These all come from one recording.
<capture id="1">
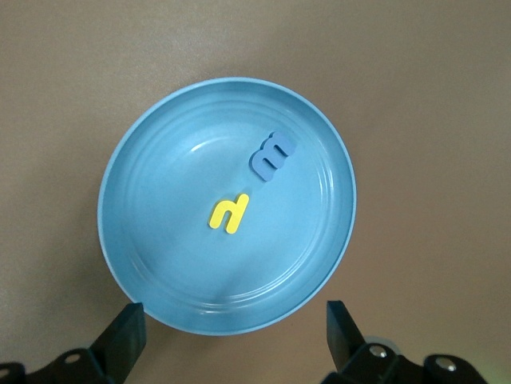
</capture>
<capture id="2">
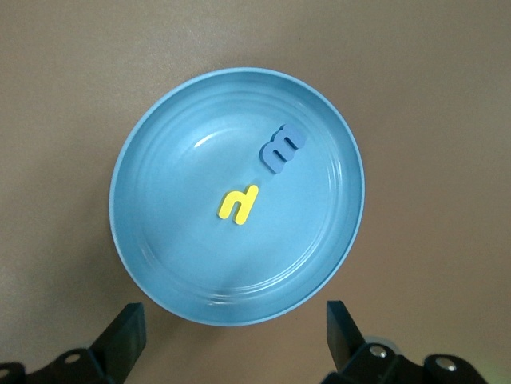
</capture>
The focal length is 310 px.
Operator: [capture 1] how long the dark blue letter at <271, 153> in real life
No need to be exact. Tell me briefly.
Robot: Around 4 cm long.
